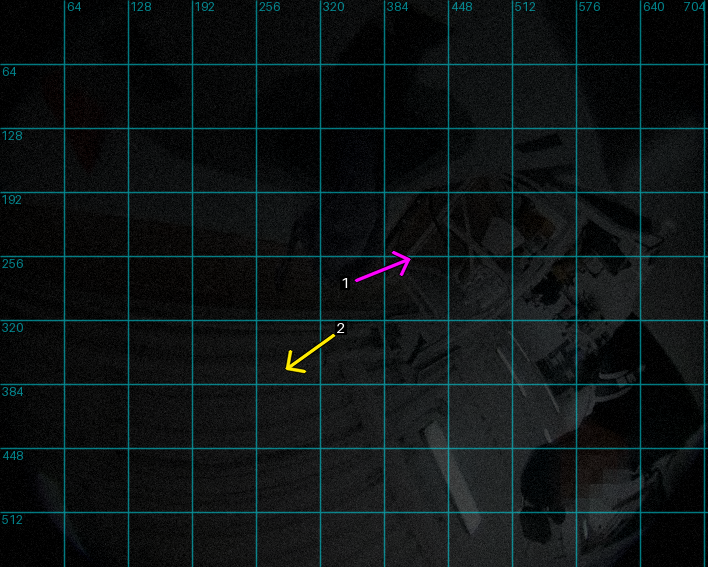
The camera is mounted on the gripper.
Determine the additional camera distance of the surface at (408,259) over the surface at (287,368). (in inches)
7.7 inches
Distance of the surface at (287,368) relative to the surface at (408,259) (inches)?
41.1 inches
